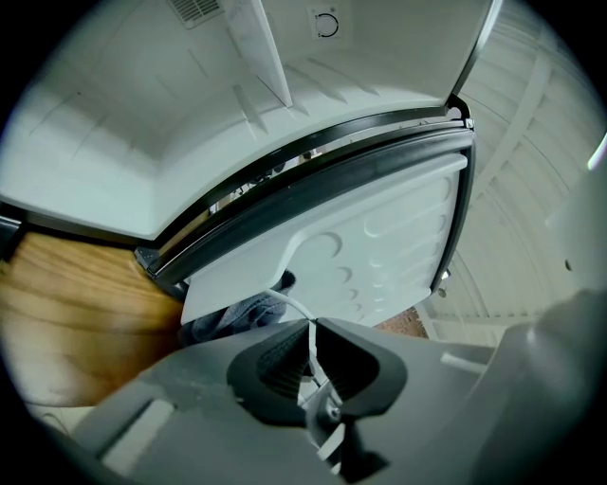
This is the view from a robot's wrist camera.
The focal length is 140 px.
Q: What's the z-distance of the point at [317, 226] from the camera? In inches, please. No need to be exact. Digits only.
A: 5
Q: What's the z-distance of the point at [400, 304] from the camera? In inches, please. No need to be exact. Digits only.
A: 12
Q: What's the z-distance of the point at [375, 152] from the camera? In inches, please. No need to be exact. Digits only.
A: 4
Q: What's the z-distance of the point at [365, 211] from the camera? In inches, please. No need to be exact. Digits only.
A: 6
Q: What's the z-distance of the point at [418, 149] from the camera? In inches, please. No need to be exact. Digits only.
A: 4
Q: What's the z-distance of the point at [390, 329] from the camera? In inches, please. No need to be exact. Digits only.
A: 112
